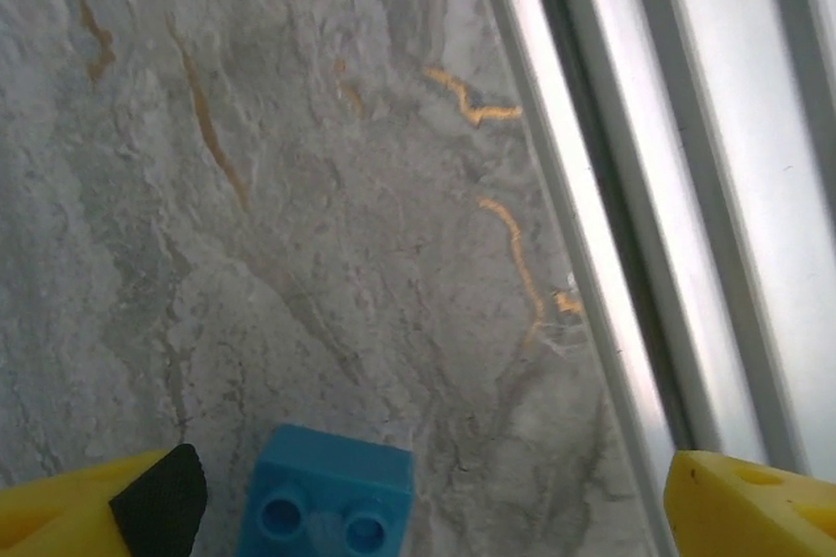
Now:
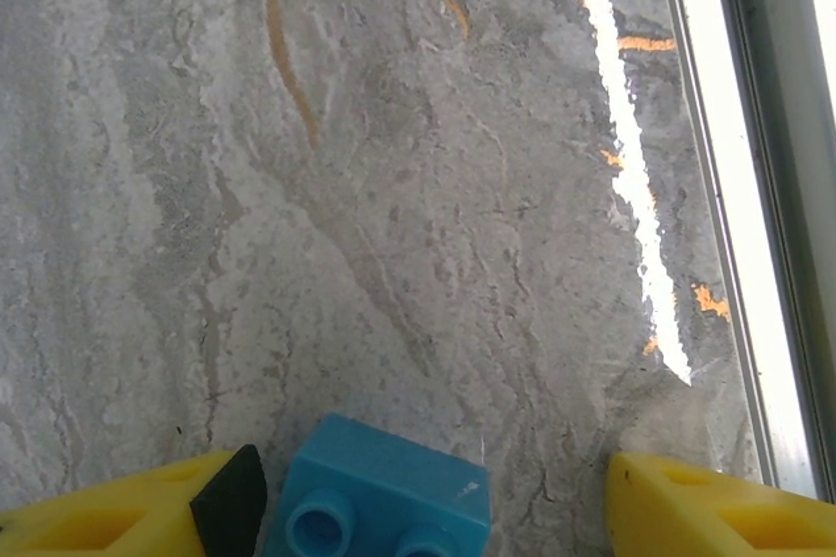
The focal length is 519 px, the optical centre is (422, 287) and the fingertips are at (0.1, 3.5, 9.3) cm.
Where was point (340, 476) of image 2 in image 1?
[293, 471]
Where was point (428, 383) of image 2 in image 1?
[359, 390]
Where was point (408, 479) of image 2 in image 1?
[348, 467]
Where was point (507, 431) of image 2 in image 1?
[425, 420]
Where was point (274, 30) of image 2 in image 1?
[203, 118]
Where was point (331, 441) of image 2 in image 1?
[284, 445]
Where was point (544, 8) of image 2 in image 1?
[419, 89]
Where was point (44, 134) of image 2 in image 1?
[7, 218]
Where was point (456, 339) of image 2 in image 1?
[377, 353]
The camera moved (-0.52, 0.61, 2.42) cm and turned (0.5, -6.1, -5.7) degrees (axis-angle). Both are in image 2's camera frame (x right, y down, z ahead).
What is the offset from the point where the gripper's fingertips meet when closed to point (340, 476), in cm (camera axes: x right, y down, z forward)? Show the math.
In image 1: (293, 471)
Lens distortion: small, but the shift is too small to rely on once the turn is undone
Estimated depth ~ 7.6 cm
Right of the camera = (x - centre x) * depth / focal length = (340 - 422) * 7.6 / 519 = -1.2 cm
Down from the camera = (y - centre y) * depth / focal length = (476 - 287) * 7.6 / 519 = 2.8 cm
Offset = (right, down, depth) - fingertips = (-1.2, 2.8, 7.6) - (0.1, 3.5, 9.3) = (-1.3, -0.7, -1.7) cm
Between the fingers? maybe
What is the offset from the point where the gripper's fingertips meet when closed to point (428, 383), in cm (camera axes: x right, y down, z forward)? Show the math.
In image 1: (359, 390)
Lens distortion: small
Without the rotation = (359, 390) rotated by (-0.5, 6.1, 5.7) degrees = (404, 390)
Disparity in x = 404 - 428 = -24 px
Pixels from centre = 404 - 422 = -18 px
Depth = (focal length * move right - pixels from centre * move ahead) / disparity = (519 * (-0.52) - (-18) * 2.42) / (-24) = (-269.88 - (-43.56)) / (-24) = -226.32 / (-24) = 9.4 cm
Right of the camera = (x - centre x) * depth / focal length = (428 - 422) * 9.4 / 519 = 0.1 cm
Down from the camera = (y - centre y) * depth / focal length = (383 - 287) * 9.4 / 519 = 1.7 cm
Offset = (right, down, depth) - fingertips = (0.1, 1.7, 9.4) - (0.1, 3.5, 9.3) = (0.0, -1.8, 0.1) cm
Between the fingers? maybe
